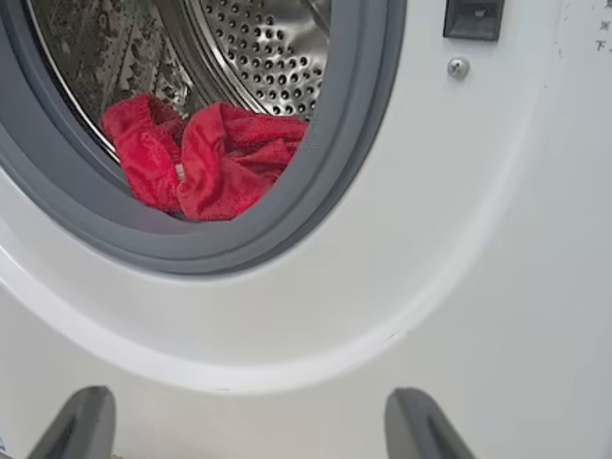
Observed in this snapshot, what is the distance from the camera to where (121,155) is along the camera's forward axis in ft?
1.68

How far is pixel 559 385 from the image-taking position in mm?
324

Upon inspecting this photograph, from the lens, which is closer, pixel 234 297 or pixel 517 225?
pixel 517 225

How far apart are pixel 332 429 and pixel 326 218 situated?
0.13 metres

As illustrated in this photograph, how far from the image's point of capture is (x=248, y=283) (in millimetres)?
424

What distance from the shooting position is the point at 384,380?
37.3cm

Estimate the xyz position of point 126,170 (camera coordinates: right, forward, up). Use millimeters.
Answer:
(-133, 507, 43)

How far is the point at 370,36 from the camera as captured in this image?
0.32 metres

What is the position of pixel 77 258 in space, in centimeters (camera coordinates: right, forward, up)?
(-16.9, 49.7, -2.1)

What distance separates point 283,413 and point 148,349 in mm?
127

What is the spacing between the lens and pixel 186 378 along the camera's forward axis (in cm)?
46.6

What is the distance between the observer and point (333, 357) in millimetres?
399

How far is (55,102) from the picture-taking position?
21.14 inches

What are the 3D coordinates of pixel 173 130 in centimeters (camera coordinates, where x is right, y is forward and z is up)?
(-11.0, 57.8, 8.0)

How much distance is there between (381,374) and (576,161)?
14.9 cm

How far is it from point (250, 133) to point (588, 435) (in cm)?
29.7

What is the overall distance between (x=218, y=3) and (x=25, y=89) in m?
0.32

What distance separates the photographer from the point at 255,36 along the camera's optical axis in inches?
30.16

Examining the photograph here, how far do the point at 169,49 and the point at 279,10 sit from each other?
0.407 feet

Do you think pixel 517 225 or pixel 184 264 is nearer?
pixel 517 225
